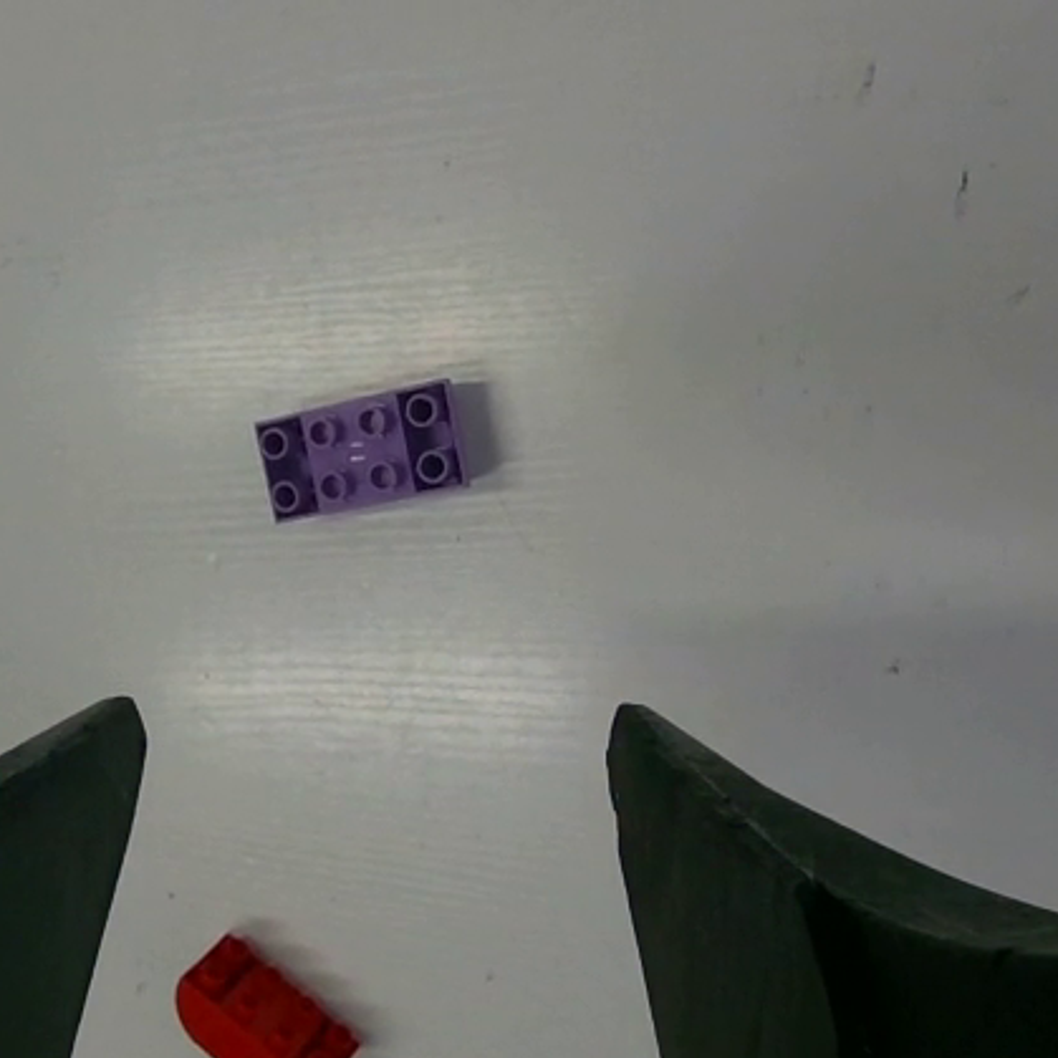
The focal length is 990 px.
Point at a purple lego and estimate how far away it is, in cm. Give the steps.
Position in the image: (367, 450)
Edges: (350, 399), (374, 503)
Size in the image = √((374 - 350)² + (503 - 399)²) = 107 px
Physical size ≈ 3.1 cm
Distance = focal length · physical size / size in the image = 990 · 3.1 / 107 = 28.7 cm
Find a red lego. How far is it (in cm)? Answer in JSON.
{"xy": [266, 1018], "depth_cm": 34.2}
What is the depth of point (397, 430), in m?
0.29
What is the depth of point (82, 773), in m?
0.12
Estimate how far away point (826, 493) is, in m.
0.27
